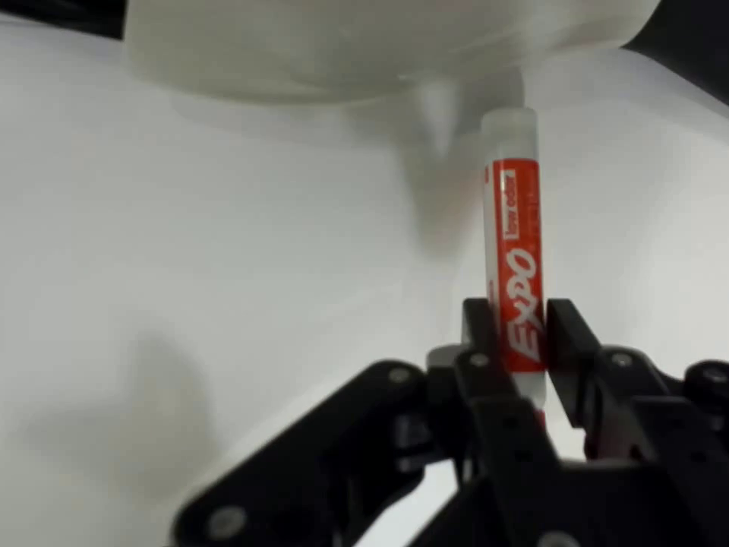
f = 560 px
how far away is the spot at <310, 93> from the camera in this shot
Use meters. 0.165
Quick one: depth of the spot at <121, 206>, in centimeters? 17.9
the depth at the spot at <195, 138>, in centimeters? 17.4
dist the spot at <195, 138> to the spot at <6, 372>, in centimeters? 10.4
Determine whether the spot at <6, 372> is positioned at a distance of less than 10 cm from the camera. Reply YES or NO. NO
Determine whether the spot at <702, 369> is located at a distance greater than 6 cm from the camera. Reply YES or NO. YES
